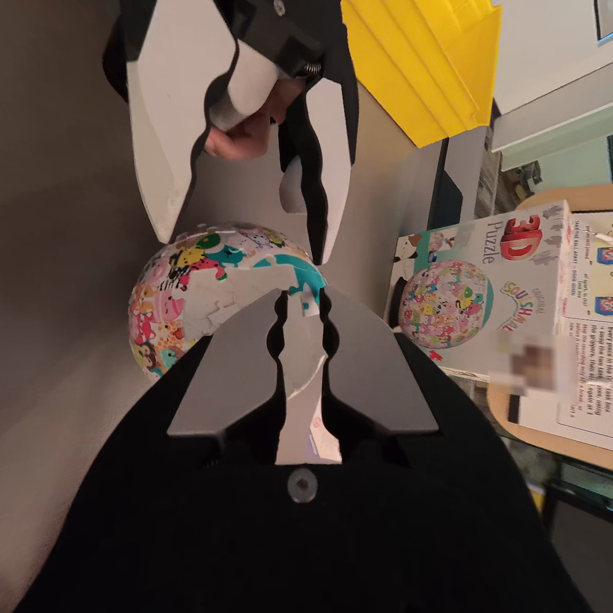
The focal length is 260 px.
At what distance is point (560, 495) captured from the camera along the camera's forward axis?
64.5 centimetres

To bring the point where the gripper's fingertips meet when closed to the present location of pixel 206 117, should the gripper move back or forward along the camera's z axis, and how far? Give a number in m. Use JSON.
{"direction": "back", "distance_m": 0.050}

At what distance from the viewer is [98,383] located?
187 millimetres

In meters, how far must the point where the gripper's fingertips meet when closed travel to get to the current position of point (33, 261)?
0.179

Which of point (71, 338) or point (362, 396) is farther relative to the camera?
point (71, 338)

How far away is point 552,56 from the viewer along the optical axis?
7.192 ft

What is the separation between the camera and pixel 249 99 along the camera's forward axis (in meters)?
0.135

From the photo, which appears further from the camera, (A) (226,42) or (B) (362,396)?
(A) (226,42)

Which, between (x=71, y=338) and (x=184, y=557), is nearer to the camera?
(x=184, y=557)

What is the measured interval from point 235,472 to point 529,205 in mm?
494

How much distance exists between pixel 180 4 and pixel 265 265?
0.095m

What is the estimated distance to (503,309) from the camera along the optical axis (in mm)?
275

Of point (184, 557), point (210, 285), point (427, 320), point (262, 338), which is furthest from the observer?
point (427, 320)

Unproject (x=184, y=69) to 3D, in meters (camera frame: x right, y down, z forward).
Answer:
(-0.043, -0.082, 0.090)

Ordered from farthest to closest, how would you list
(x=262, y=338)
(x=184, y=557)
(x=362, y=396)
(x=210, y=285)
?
(x=210, y=285)
(x=262, y=338)
(x=362, y=396)
(x=184, y=557)

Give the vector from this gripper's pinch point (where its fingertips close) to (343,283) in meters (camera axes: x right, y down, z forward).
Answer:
(0.050, -0.024, 0.194)

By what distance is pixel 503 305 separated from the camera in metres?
0.276

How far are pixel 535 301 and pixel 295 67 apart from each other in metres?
0.289

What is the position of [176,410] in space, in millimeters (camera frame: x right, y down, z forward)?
(-35, 28, 69)

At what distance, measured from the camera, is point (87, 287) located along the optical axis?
183 mm

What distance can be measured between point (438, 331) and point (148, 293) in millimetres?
313

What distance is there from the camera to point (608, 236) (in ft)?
1.015

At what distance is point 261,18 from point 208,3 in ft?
0.086

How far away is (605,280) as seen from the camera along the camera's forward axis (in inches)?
12.13

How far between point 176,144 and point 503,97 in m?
3.784

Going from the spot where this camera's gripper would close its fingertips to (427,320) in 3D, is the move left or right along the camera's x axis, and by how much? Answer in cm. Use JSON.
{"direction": "right", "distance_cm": 15.9}

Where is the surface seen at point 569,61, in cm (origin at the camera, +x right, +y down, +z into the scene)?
(224.3, -209.6, 219.7)
